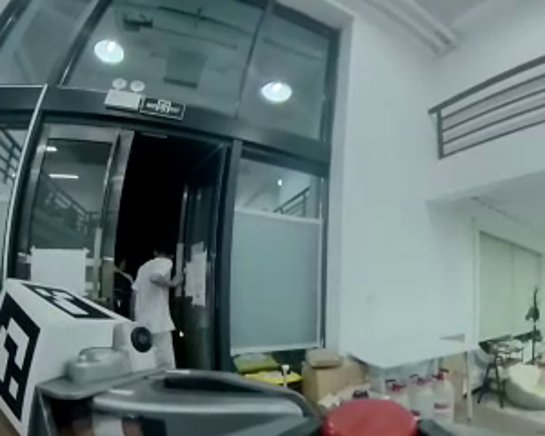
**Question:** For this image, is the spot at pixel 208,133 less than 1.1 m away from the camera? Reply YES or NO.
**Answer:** NO.

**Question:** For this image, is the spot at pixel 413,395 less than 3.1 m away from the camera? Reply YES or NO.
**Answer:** YES.

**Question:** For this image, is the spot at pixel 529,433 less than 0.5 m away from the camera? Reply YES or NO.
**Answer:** NO.

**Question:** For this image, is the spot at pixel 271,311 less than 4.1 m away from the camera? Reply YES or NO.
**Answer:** YES.

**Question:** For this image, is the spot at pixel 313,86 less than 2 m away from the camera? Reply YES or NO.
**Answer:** NO.

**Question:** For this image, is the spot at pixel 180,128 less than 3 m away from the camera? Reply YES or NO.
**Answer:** YES.

